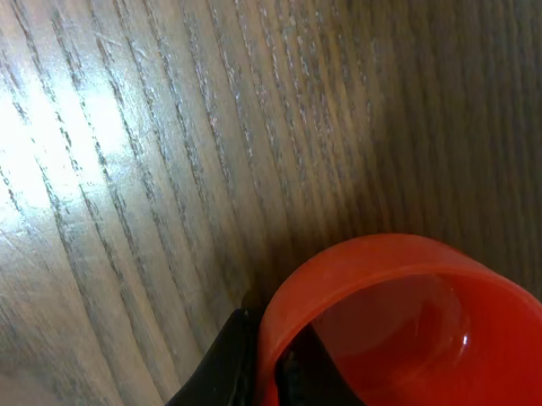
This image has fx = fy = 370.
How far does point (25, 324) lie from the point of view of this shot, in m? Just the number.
0.094
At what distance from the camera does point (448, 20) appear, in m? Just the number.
0.079
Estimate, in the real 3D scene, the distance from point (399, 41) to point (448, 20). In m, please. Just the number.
0.012
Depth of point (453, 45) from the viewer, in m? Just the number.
0.081
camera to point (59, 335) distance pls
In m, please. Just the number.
0.096
